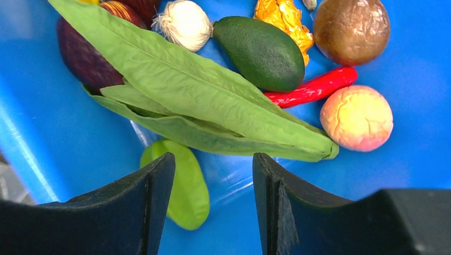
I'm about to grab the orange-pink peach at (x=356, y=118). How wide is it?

2.6 inches

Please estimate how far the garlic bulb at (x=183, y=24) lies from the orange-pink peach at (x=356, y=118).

7.1 inches

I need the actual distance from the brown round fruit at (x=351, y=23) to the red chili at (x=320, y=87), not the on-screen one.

2.5 inches

